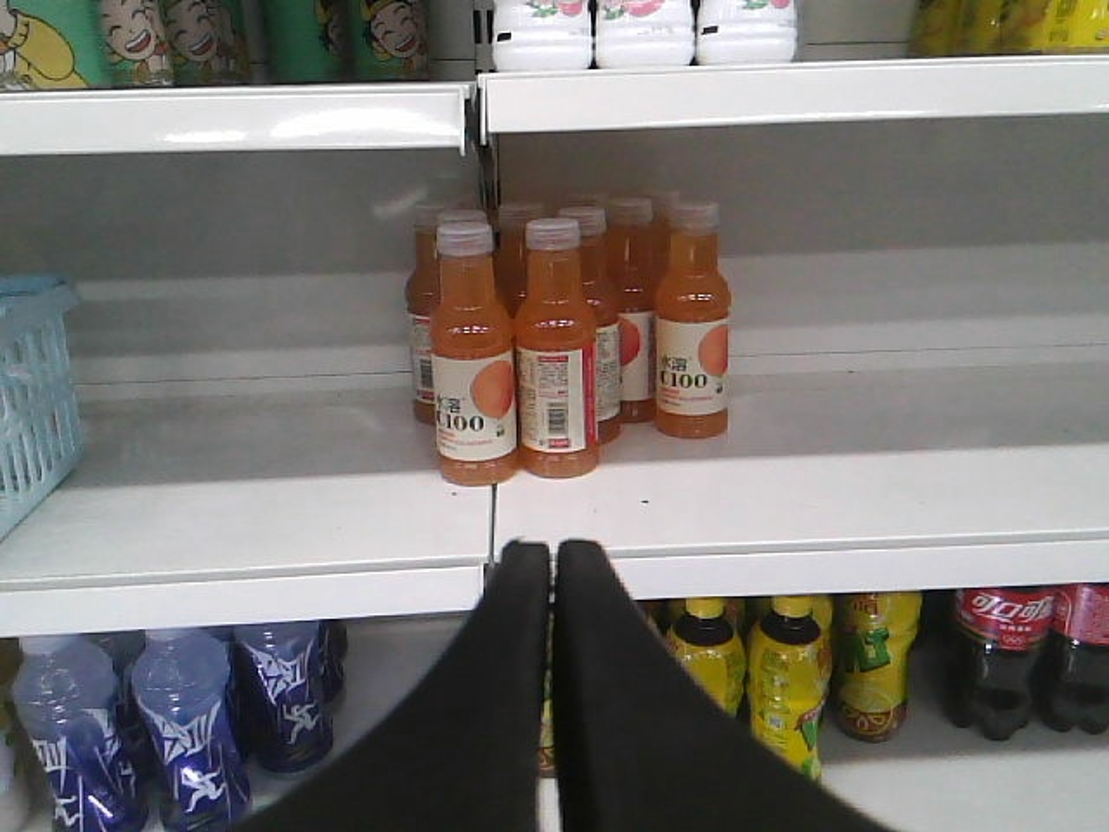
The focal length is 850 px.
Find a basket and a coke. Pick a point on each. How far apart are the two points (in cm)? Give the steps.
Basket: pixel (40, 441), depth ≈ 64.1 cm
Coke: pixel (1002, 623), depth ≈ 75.1 cm
Difference across the image ≈ 79.0 cm
Depth difference = 75.1 - 64.1 = 11.0 cm
Total distance = sqrt(difference across the image^2 + depth difference^2) = sqrt(79.0^2 + 11.0^2) = 79.8 cm
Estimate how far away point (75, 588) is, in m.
0.546
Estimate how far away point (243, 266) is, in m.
0.835
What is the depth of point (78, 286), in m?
0.833
